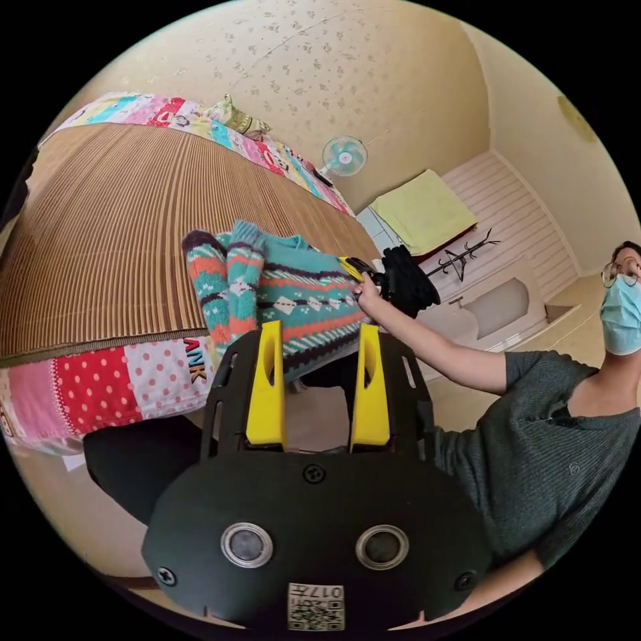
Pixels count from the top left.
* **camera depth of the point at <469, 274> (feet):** 7.1
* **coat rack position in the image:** <461, 257>
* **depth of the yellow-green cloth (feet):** 6.8
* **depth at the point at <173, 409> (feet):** 0.7
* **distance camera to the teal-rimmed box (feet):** not visible
